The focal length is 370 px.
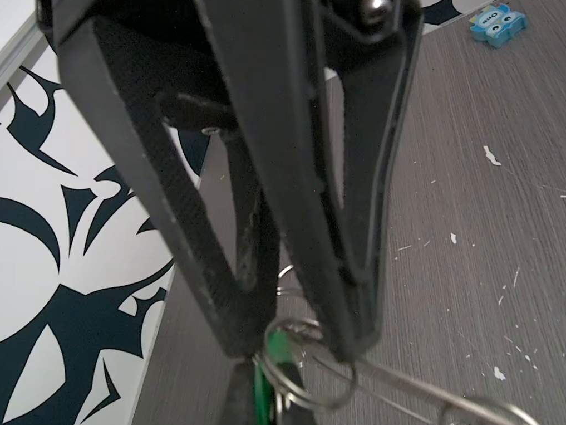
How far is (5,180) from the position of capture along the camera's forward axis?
534mm

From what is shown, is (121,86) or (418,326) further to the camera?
(418,326)

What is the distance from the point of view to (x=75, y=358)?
58.1cm

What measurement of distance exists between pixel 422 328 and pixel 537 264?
128mm

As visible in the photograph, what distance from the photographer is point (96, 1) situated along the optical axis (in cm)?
7.4

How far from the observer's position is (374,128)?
90 millimetres

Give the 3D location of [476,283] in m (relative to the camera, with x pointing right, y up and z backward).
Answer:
(0.203, -0.067, -0.417)

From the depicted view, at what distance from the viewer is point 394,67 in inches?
3.62

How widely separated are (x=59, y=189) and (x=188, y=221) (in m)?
0.629

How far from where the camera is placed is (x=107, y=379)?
0.617 meters

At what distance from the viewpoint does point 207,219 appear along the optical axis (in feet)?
0.286

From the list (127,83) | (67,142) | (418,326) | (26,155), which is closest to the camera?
(127,83)

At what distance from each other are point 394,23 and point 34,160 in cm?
64.9

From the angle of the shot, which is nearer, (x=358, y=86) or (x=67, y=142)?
(x=358, y=86)

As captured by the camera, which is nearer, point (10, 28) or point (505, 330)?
point (505, 330)

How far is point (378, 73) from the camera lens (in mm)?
94

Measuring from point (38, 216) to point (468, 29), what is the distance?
0.738 metres

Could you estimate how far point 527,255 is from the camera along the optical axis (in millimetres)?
403

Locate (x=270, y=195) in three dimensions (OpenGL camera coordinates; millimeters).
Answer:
(-2, 3, -67)

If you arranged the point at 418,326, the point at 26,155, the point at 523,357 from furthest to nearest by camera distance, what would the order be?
1. the point at 26,155
2. the point at 418,326
3. the point at 523,357

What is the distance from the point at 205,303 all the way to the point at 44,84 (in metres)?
0.690

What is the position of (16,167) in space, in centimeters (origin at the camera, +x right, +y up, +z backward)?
(-41.4, 6.7, -54.9)

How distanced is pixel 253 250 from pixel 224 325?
21 mm
